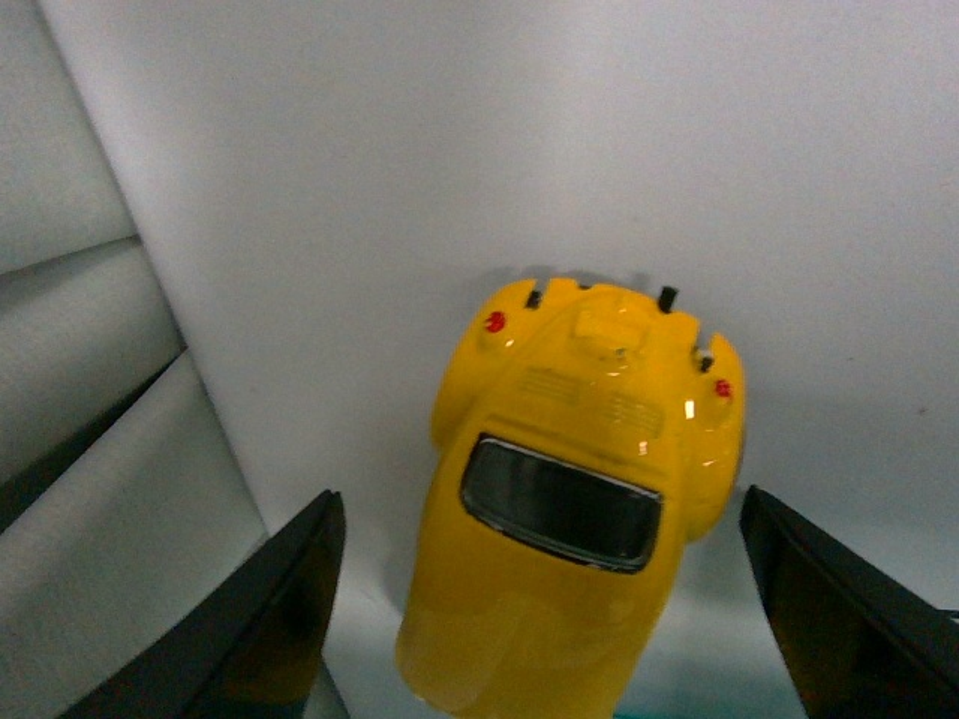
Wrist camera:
The TCP reaches the toy at <588, 427> after a tool-frame translation of 0.01 meters to the right, 0.02 meters up and 0.01 meters back.
